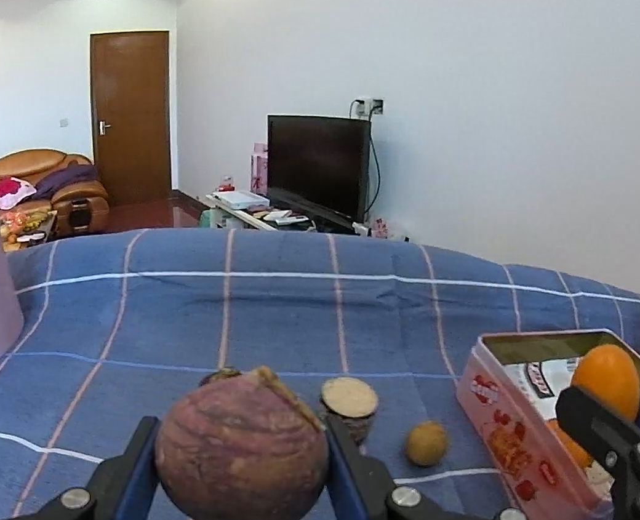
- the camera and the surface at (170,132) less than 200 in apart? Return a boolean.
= true
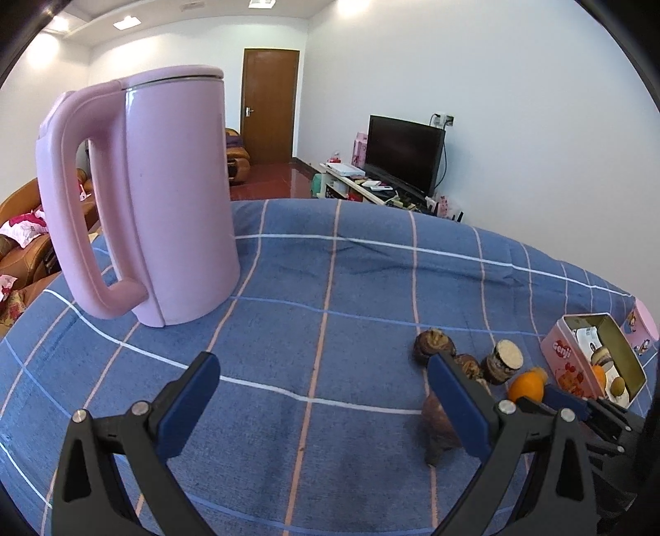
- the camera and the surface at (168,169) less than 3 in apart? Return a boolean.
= false
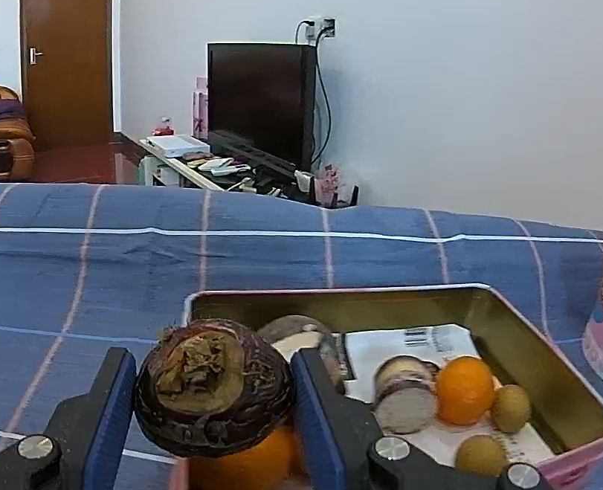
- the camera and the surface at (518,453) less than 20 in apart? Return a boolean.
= true
